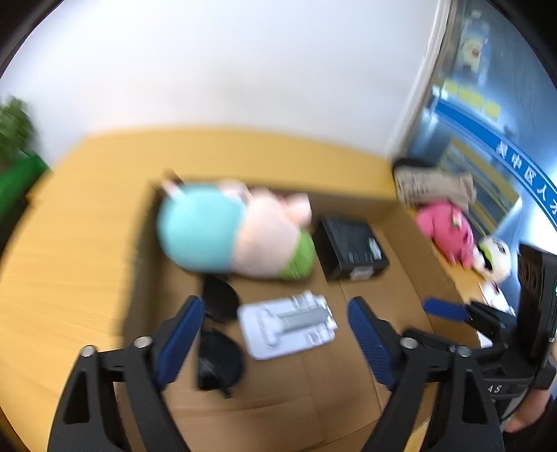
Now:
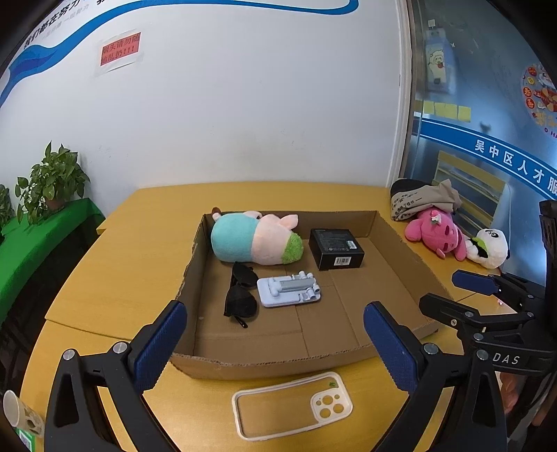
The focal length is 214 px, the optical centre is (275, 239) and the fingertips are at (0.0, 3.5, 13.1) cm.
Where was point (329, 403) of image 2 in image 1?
out of view
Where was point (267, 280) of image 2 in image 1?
[256, 311]
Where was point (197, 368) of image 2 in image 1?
out of view
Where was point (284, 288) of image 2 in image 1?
[285, 328]
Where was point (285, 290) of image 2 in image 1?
[286, 332]
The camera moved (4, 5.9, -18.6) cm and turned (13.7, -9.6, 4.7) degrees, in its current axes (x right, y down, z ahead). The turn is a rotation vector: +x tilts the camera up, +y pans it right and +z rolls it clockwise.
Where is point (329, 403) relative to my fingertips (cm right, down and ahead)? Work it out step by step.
Same point in image 1: out of view, so can't triangulate
Depth ≈ 21.9 cm
Right of the camera ≈ 7.3 cm
Down from the camera ≈ 22.1 cm
From the fingertips = (right, down, depth) - fingertips = (7.3, 22.1, 21.9) - (0.0, 3.5, 13.1) = (7.3, 18.6, 8.8) cm
Would the fingertips close on that exact spot? no
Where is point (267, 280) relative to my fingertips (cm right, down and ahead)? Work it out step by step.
Same point in image 1: (256, 311)
Lens distortion: small
Without the rotation = (256, 311) rotated by (-13.7, 9.6, -4.7) degrees = (301, 374)
Disparity in y = 374 - 280 = 94 px
Pixels from centre = 374 - 239 = 135 px
Depth = (focal length * move down - pixels from centre * move ahead) / disparity = (214 * 5.9 - 135 * (-18.6)) / 94 = (1262.6 - (-2511)) / 94 = 3773.6 / 94 = 40.1 cm
Right of the camera = (x - centre x) * depth / focal length = (267 - 275) * 40.1 / 214 = -1.5 cm
Down from the camera = (y - centre y) * depth / focal length = (280 - 239) * 40.1 / 214 = 7.7 cm
From the fingertips = (right, down, depth) - fingertips = (-1.5, 7.7, 40.1) - (0.0, 3.5, 13.1) = (-1.5, 4.2, 27.0) cm
Would the fingertips close on that exact spot? no
